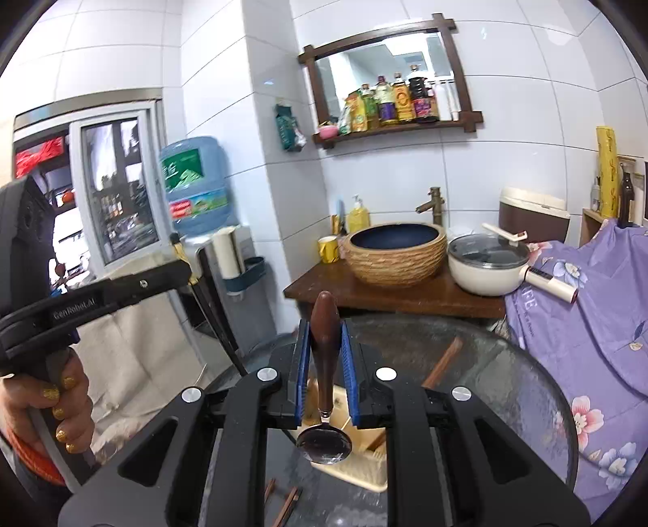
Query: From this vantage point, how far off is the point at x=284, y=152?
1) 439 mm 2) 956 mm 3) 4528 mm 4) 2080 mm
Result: 2
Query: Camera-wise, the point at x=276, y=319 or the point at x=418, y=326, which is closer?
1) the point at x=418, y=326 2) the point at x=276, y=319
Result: 1
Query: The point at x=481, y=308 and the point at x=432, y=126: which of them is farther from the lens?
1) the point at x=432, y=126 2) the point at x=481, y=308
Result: 1
